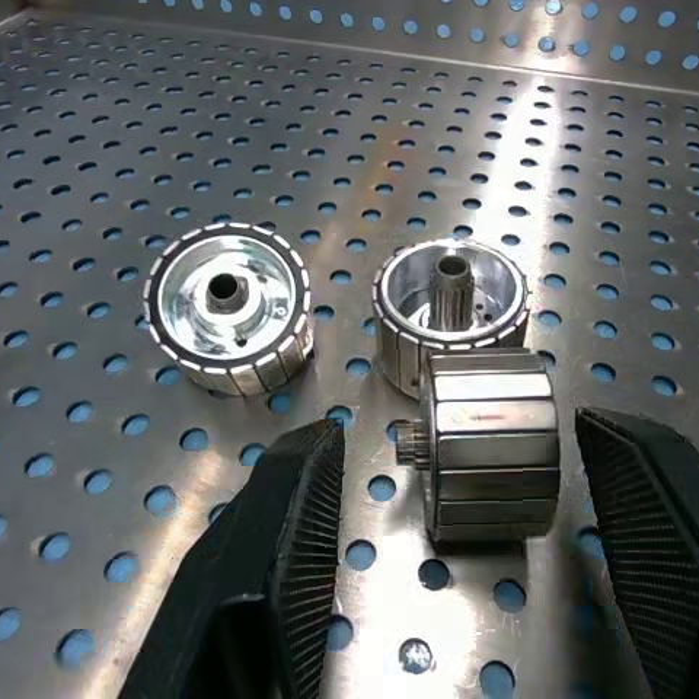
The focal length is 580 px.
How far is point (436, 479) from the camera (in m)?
0.100
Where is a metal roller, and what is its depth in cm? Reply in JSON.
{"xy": [482, 444], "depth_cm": 9.8}
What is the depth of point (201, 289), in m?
0.126
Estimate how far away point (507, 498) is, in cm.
10.0
